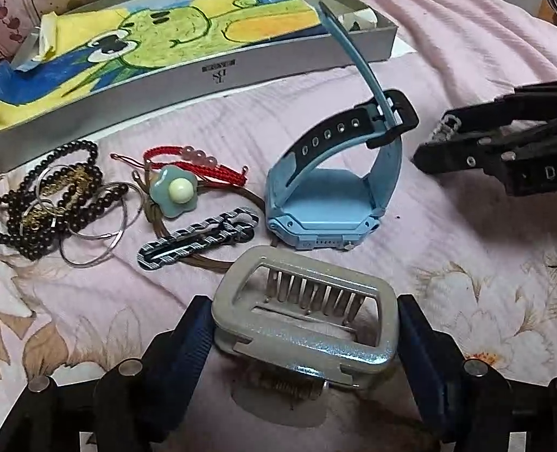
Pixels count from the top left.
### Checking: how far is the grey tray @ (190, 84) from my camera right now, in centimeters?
20.6cm

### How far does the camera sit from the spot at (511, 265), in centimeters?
13.6cm

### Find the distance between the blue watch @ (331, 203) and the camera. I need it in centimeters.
14.7cm

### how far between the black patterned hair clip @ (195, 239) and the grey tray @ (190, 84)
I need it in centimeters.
12.1cm

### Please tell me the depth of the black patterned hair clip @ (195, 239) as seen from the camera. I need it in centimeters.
14.4cm

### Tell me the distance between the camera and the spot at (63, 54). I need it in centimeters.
28.1cm

